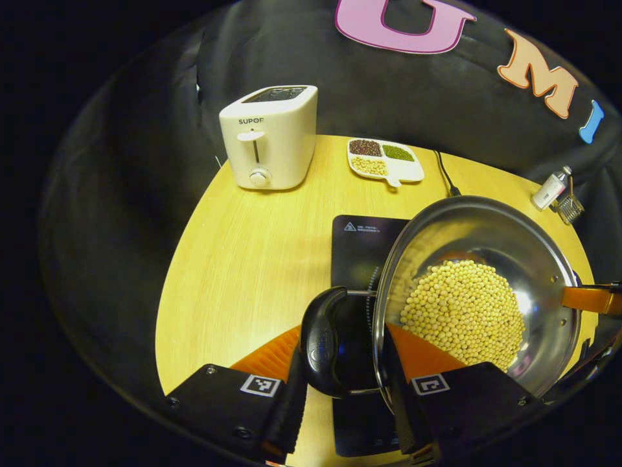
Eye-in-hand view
am i right that the point at (189, 156) is further from camera than the point at (386, 203)
True or false? True.
The point at (289, 113): less than 50 cm from camera? True or false? True.
Point to the black induction cooktop. (358, 240)
Camera distance of the white toaster? (in cm) Leave out the unit. 23.6
Of the point at (218, 275) and the shiny silver pot at (481, 226), which has the smaller depth? shiny silver pot at (481, 226)
